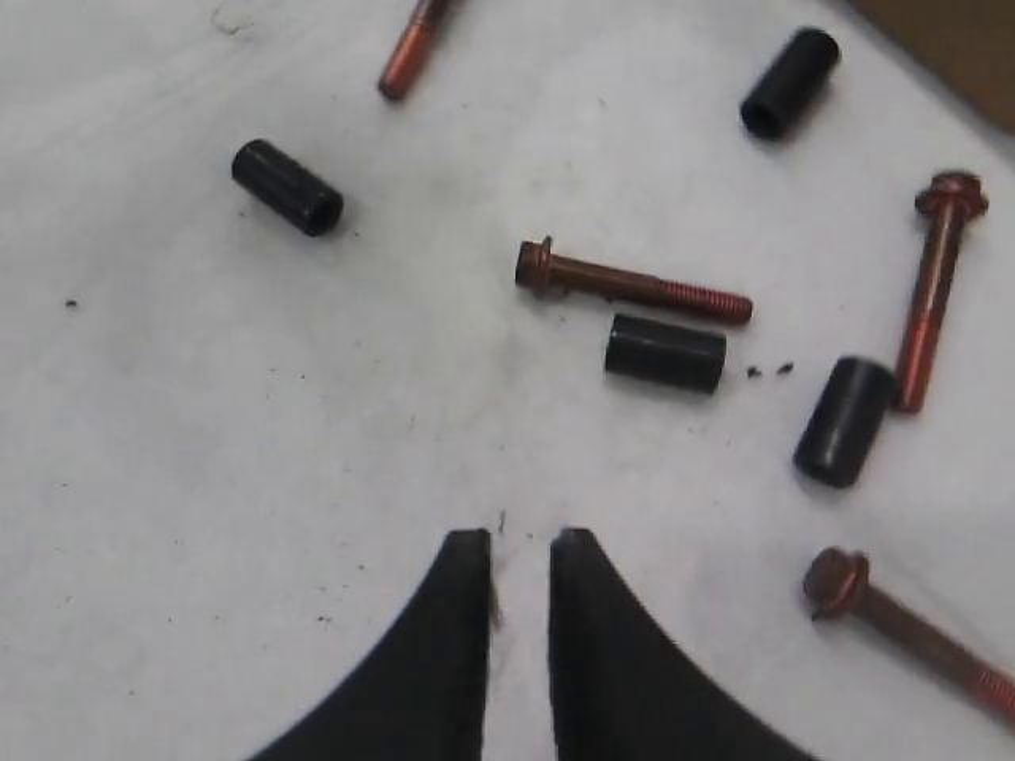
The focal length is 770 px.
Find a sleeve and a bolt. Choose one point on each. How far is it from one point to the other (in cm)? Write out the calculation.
Sleeve: pixel (666, 351), depth: about 22.4 cm
Bolt: pixel (635, 286), depth: about 23.7 cm
Difference across the image: about 2.1 cm
Depth difference = 23.7 - 22.4 = 1.3 cm
Straight-line distance = sqrt(difference across the image^2 + depth difference^2) = sqrt(2.1^2 + 1.3^2) = 2.5 cm
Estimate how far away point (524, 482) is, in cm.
23.0
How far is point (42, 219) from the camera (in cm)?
25.5
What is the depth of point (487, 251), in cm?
24.9
